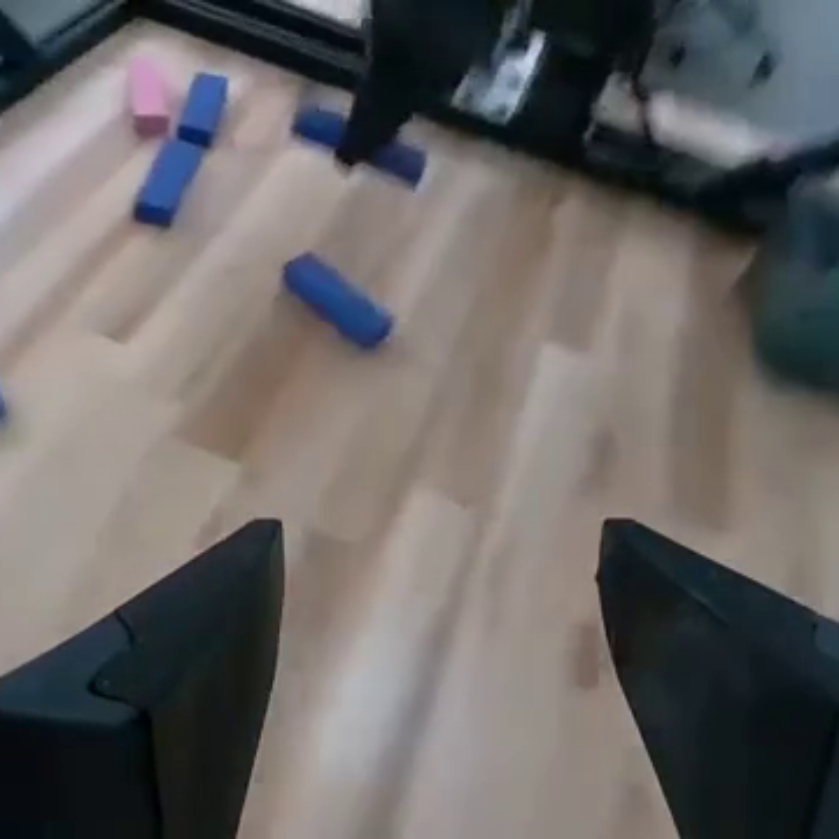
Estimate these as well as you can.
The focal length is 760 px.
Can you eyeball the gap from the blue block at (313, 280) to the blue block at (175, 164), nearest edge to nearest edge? approximately 3.2 inches
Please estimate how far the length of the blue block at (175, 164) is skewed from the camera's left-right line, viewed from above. approximately 85 degrees
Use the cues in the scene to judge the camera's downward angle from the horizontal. approximately 50 degrees
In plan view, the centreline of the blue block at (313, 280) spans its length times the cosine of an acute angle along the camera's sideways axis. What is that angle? approximately 43 degrees
